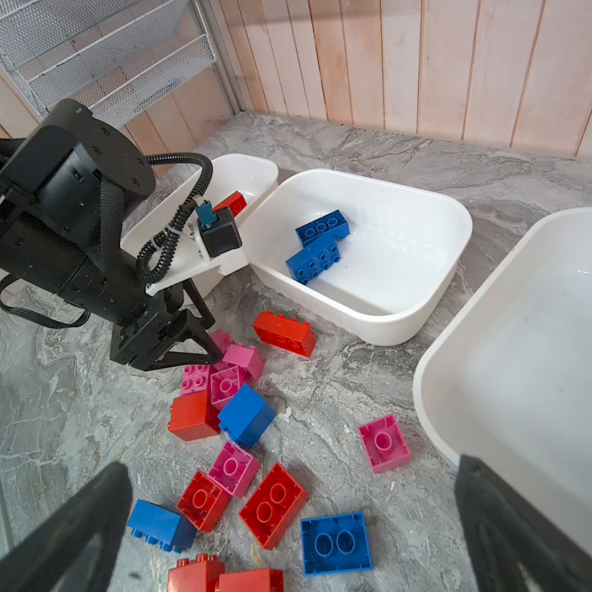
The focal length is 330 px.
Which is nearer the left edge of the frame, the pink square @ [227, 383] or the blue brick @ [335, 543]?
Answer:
the pink square
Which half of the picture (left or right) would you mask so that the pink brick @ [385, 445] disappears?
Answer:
right
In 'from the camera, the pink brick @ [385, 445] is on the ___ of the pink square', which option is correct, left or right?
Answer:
right
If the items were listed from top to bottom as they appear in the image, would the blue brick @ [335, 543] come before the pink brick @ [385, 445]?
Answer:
no
